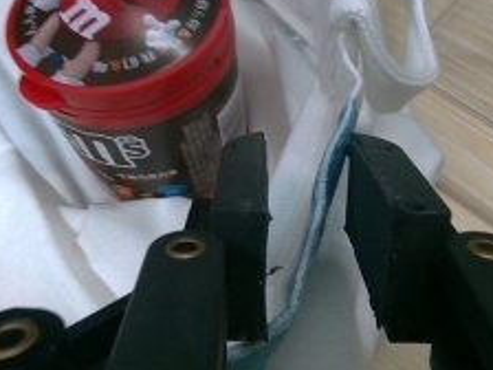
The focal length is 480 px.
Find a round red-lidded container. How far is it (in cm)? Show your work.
Pixel: (122, 38)
Edge pixels: (21, 83), (233, 57)
Span in pixels = √((233 - 21)² + (83 - 57)²) = 214 px
Actual span ≈ 5.8 cm
Depth = focal length × actual span / span in pixels = 480 × 5.8 / 214 = 13.0 cm
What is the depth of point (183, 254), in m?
0.069
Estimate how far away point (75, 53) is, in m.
0.126
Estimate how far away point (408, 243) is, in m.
0.074
